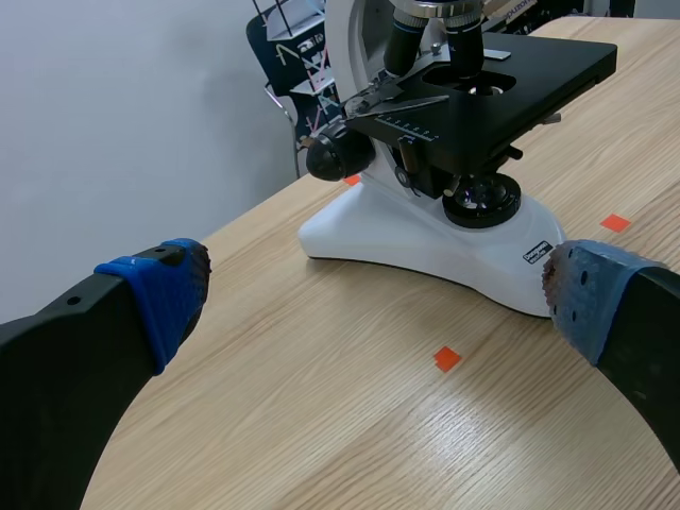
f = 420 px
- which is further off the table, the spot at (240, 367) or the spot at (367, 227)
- It's the spot at (367, 227).
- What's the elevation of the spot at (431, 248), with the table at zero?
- It's 5.4cm up.
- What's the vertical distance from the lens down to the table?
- The camera is at 31.1cm.
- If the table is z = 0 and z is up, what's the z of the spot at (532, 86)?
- It's 18.1cm up.
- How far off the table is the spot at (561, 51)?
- It's 18.1cm up.
